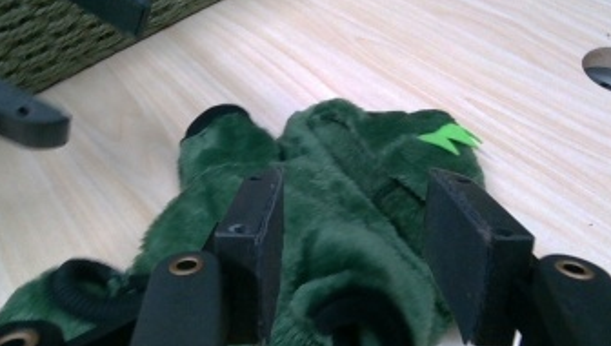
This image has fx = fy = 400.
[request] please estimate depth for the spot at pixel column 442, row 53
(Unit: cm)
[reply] 28.9 centimetres.
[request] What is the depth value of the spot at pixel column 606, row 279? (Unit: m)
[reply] 0.062 metres.
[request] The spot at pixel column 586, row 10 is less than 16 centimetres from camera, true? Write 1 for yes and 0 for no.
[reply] 0
